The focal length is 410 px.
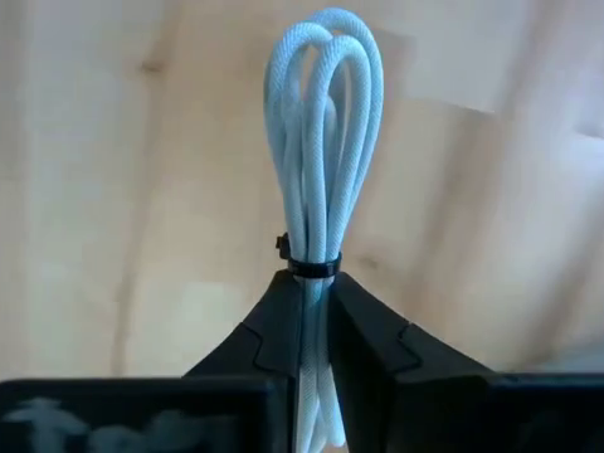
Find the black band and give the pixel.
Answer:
(312, 267)

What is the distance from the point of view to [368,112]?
3.52 inches

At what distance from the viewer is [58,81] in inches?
5.40

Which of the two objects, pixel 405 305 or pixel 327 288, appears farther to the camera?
pixel 405 305

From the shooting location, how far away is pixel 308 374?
0.308 feet

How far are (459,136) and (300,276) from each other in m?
0.113

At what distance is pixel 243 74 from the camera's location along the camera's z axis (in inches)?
5.80

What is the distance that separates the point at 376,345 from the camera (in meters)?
0.068

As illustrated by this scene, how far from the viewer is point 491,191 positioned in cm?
18.3

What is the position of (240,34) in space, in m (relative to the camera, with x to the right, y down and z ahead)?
(-0.021, -0.068, 0.142)

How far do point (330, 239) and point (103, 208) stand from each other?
0.343 feet

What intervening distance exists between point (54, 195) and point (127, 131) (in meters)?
0.038

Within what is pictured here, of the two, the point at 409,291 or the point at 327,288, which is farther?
the point at 409,291

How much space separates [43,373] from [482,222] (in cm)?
20.8

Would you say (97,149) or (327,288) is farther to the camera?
(97,149)

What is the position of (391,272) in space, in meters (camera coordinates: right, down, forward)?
(0.041, 0.021, 0.189)

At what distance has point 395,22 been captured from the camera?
150mm

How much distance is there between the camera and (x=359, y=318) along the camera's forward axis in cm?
7.8
